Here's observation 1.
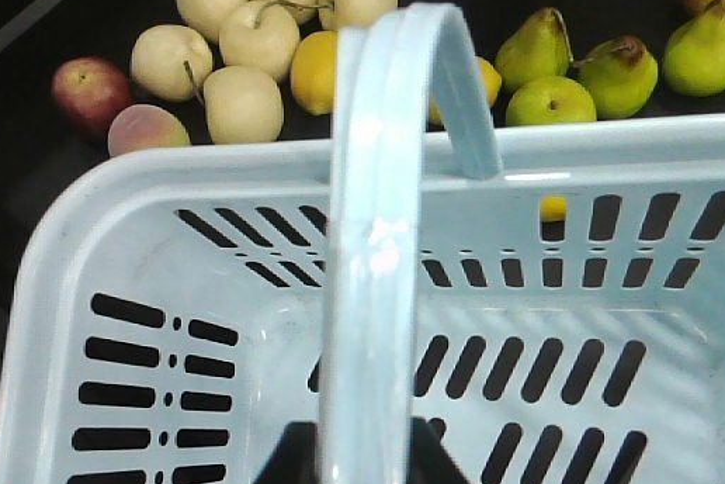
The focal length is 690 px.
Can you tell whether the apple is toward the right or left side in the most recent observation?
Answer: left
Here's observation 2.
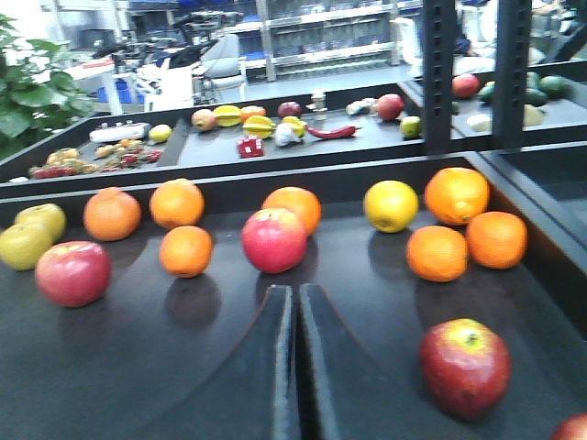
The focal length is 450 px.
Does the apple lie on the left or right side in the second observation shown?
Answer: right
